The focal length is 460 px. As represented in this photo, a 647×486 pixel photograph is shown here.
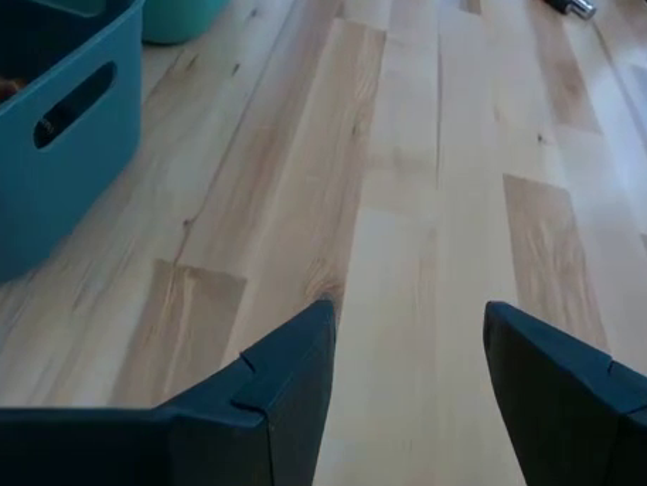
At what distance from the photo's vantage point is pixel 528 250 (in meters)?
0.244

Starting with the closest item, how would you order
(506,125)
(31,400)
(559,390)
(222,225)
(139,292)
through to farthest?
1. (559,390)
2. (31,400)
3. (139,292)
4. (222,225)
5. (506,125)

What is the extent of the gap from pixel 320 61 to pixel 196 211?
6.40 inches

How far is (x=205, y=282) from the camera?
205 millimetres

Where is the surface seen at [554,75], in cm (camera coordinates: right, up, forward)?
(19.7, 14.3, 37.3)

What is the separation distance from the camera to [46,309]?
188mm

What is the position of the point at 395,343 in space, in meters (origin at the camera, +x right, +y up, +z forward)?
(0.032, -0.044, 0.198)

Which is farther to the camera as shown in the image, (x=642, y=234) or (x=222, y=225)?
(x=642, y=234)

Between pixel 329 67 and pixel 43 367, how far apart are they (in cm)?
24.9

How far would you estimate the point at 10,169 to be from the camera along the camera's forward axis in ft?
0.508

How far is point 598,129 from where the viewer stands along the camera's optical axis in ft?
1.088

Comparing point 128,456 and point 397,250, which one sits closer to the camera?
point 128,456

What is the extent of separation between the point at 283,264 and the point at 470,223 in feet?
0.355

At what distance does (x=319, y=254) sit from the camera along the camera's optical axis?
0.222m

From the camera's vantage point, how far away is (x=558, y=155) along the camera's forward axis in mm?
304

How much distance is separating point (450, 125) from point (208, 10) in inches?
7.07

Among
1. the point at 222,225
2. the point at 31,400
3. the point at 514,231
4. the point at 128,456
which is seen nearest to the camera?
the point at 128,456

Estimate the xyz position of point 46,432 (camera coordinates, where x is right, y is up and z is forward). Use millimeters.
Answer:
(-21, -15, 38)

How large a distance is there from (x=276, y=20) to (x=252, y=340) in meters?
0.264

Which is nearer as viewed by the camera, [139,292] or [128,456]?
[128,456]

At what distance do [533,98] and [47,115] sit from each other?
0.320m

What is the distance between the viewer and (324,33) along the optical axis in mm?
353

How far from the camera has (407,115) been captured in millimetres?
304
